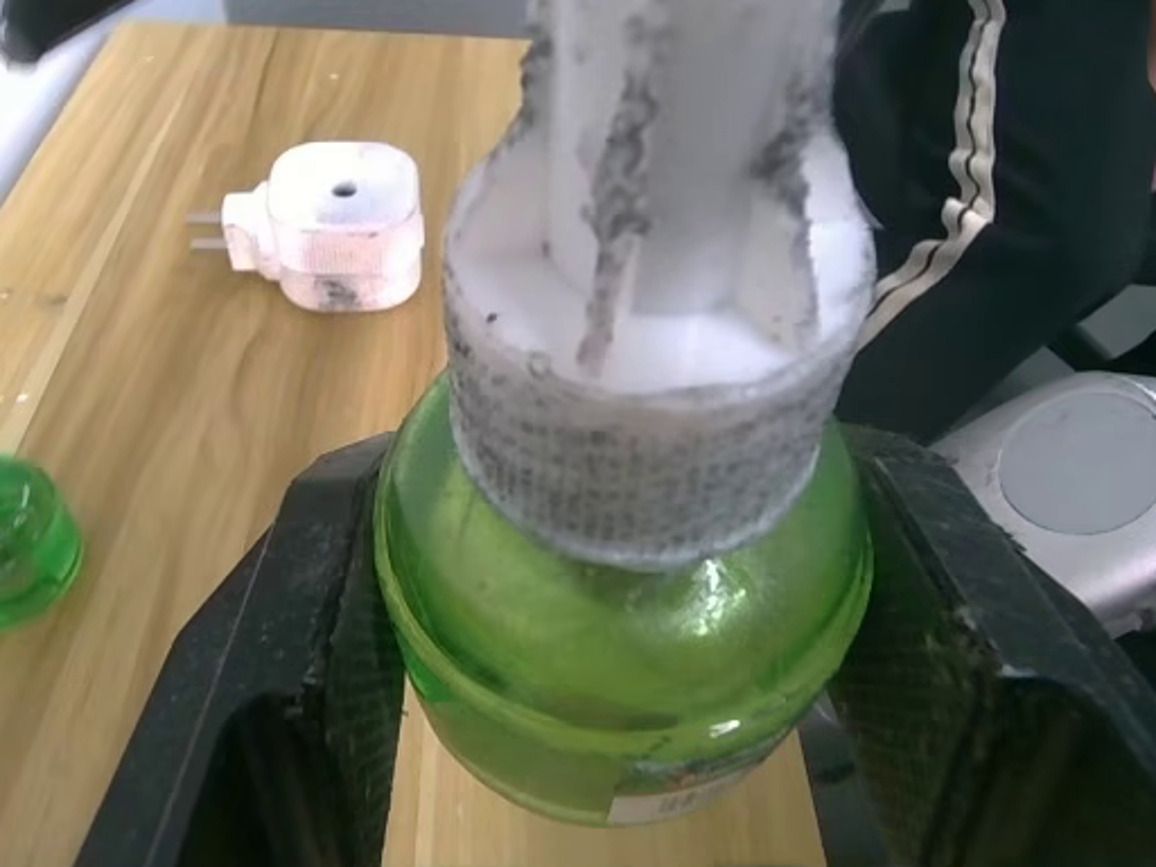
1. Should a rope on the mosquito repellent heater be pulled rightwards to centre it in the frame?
Yes
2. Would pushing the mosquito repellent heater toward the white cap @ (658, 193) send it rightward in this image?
Yes
